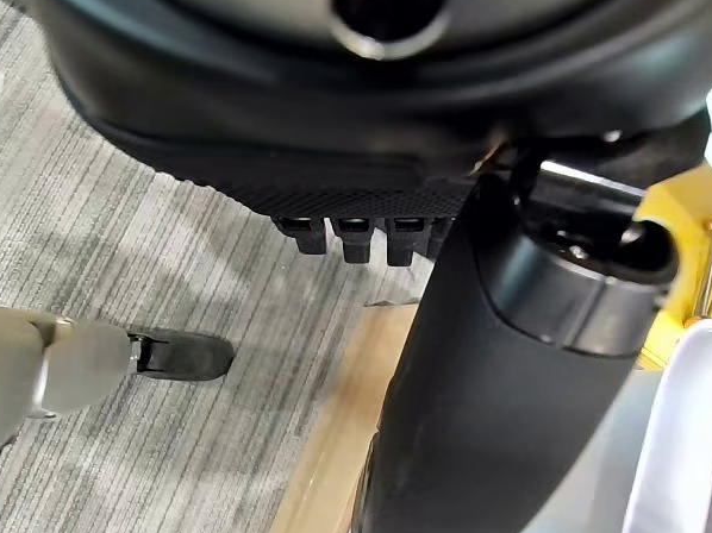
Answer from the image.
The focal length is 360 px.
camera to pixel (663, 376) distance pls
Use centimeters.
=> Close to 17.9 centimetres.
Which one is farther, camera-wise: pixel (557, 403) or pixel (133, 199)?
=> Pixel (133, 199), it's more distant.
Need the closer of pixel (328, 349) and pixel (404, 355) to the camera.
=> Going with pixel (404, 355).
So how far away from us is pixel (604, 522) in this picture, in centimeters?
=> 17.0 centimetres, roughly.
